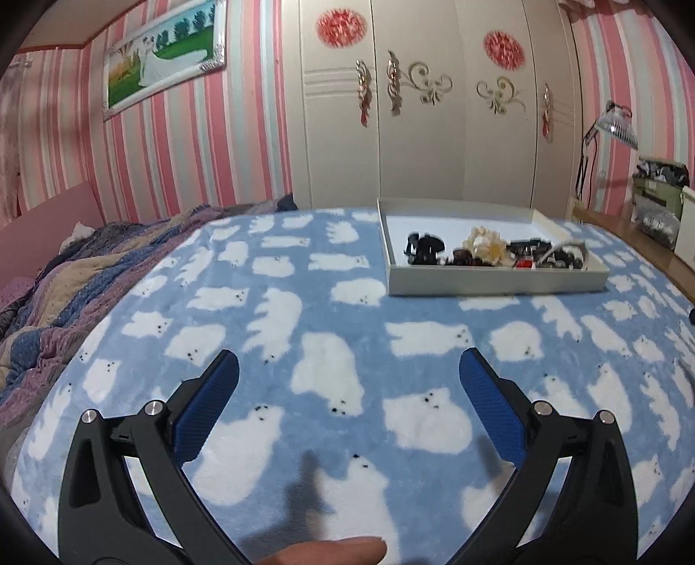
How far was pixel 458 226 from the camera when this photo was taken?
1.448ft

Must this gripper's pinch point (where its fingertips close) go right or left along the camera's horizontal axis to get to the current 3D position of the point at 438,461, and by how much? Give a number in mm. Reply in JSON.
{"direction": "right", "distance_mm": 56}

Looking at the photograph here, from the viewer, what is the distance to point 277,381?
18.9cm

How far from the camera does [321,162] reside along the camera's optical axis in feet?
3.68

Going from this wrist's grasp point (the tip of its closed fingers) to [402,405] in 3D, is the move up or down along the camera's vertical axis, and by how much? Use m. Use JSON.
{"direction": "down", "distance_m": 0.053}

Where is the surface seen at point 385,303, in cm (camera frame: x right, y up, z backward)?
(3.9, -2.5, -27.0)

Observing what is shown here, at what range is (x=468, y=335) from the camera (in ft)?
0.73

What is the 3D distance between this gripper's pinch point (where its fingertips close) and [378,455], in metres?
0.08

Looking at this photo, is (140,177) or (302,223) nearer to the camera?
(302,223)

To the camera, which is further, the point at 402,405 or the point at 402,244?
the point at 402,244

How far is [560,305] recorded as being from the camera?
0.24 meters

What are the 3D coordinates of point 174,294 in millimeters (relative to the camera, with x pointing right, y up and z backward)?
(-218, -19, -291)

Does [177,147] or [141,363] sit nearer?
[141,363]

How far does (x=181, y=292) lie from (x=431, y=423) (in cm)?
31.0

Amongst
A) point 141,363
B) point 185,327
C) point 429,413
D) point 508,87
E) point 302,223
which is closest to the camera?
point 429,413

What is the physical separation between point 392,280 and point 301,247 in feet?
0.55

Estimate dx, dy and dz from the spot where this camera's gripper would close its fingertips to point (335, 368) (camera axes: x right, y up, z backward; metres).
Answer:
(-0.008, -0.035, -0.070)

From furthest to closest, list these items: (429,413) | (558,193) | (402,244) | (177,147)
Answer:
(177,147), (558,193), (402,244), (429,413)

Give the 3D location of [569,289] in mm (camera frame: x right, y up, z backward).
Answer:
(291, -14, -261)

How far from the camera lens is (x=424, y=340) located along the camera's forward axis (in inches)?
8.80

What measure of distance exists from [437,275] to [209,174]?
1984mm

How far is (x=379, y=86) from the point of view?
0.91 metres

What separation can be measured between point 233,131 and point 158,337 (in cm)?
181.0

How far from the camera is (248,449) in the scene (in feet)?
0.46

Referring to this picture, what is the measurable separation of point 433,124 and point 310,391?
3.787ft

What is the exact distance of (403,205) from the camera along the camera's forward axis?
468mm

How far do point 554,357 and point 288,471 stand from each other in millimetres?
236
